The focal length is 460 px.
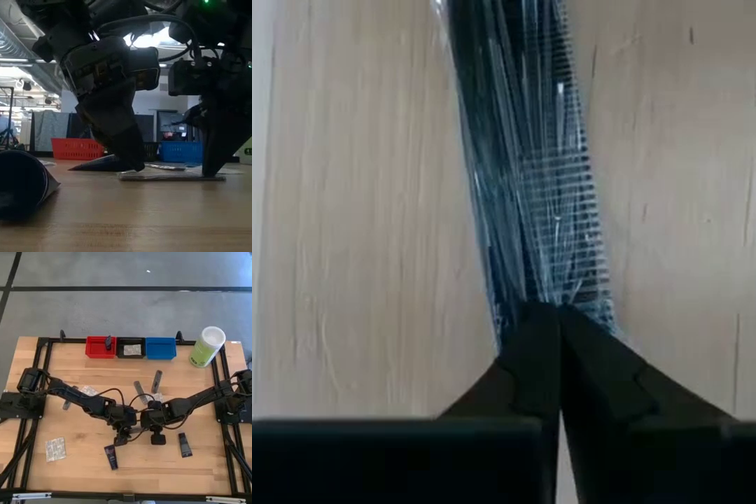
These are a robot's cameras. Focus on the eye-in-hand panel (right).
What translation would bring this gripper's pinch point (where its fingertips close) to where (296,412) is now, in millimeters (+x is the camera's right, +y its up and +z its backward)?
(-63, -21, -1)

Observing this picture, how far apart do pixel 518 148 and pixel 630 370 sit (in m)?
0.054

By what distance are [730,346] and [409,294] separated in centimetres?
7.4

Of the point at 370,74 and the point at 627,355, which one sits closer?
the point at 627,355

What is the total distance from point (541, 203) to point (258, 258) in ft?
0.222

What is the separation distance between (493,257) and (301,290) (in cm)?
4.6

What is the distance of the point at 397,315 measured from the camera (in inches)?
4.19

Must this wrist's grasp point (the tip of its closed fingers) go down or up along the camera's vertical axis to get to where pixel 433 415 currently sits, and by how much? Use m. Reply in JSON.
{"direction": "down", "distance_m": 0.021}

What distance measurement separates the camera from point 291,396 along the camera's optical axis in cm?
11.0

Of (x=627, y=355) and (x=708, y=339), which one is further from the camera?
(x=708, y=339)

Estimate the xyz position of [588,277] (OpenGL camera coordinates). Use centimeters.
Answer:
(1.9, -0.6, -10.2)

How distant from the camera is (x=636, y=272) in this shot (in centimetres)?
10.2

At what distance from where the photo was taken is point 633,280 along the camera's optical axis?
102 millimetres

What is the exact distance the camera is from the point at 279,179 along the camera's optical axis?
0.107 metres

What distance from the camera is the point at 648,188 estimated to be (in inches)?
3.95

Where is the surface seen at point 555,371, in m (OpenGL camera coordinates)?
(0.008, -0.019, -0.073)

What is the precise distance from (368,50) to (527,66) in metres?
0.036

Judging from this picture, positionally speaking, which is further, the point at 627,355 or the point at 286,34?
the point at 286,34

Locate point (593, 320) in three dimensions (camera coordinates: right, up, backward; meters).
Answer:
(0.020, -0.015, -0.103)

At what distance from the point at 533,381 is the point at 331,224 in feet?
0.209

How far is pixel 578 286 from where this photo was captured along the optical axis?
0.336ft

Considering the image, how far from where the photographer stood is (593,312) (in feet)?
0.337

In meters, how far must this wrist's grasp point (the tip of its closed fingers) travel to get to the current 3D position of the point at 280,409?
0.070

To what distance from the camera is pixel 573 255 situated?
0.102 metres

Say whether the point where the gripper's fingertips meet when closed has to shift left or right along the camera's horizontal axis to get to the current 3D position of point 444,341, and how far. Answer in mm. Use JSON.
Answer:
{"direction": "left", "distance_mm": 28}
